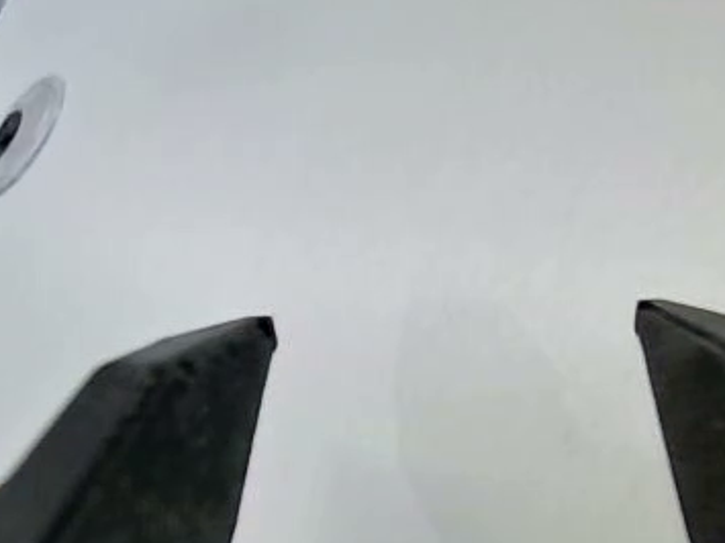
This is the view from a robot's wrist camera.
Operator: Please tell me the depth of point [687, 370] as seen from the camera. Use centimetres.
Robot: Estimated at 7.5 centimetres.
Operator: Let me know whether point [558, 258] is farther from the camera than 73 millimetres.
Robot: Yes.
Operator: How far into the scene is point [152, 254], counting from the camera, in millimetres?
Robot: Depth: 231 millimetres.
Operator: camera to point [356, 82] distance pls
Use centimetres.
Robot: 20.0 centimetres or so.
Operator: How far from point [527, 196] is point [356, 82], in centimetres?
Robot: Best guess: 8.0 centimetres.
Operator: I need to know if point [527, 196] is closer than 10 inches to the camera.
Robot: Yes.
